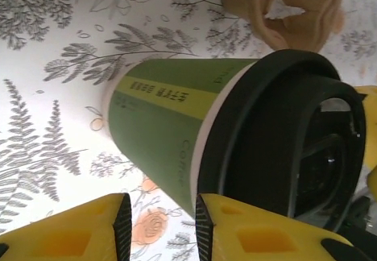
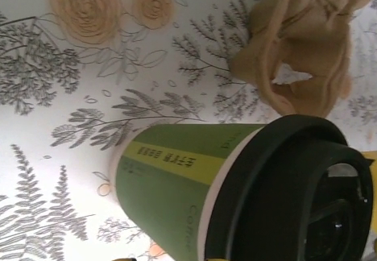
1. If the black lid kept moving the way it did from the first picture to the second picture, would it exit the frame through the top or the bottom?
the bottom
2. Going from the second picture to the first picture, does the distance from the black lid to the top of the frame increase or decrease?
decrease
